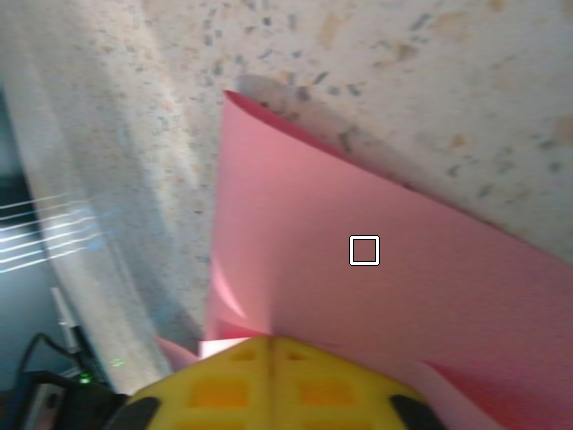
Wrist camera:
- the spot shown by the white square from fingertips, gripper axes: right: 14mm, up: 40mm, back: 16mm
